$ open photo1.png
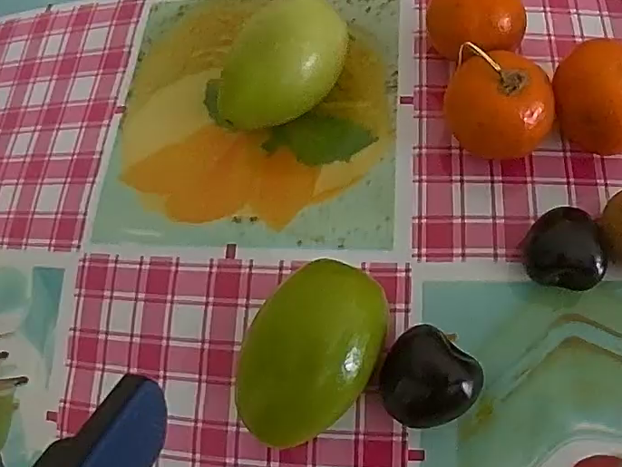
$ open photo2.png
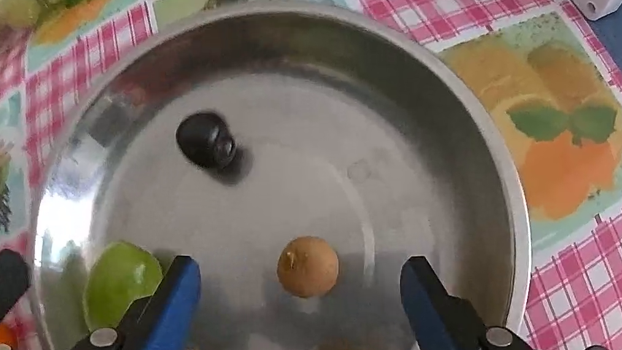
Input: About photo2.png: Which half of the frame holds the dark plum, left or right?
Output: Left.
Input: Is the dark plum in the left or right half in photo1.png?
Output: Right.
